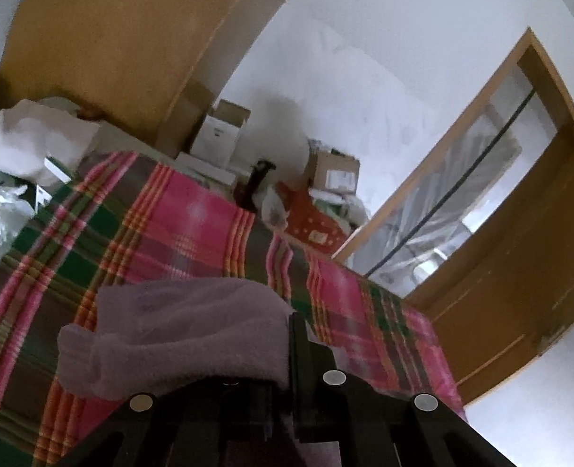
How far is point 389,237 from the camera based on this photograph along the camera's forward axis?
73.42 inches

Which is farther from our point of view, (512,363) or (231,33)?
(512,363)

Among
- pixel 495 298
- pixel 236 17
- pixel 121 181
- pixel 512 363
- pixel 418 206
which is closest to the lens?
pixel 121 181

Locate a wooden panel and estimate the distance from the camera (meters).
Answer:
(122, 37), 0.560 meters

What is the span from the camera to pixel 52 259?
0.709 feet

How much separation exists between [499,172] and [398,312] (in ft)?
5.454

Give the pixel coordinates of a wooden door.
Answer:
(547, 277)

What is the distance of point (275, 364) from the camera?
86 mm

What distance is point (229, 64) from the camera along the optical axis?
3.165 feet

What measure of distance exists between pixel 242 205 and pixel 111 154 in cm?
100.2

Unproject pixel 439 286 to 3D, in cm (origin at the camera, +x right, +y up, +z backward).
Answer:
(106.5, -36.4, -182.0)

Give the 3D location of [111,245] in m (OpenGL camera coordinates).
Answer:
(-0.195, -0.012, -0.282)

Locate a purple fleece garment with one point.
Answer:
(184,330)

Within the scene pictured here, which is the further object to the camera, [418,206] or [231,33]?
[418,206]

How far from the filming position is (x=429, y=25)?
0.946m

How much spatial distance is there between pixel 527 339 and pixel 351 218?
109.0 centimetres

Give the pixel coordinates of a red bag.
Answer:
[312, 221]

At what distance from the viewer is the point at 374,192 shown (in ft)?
4.604

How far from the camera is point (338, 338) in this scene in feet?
1.315

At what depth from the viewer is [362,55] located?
3.496 ft

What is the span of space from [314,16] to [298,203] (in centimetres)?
83.8
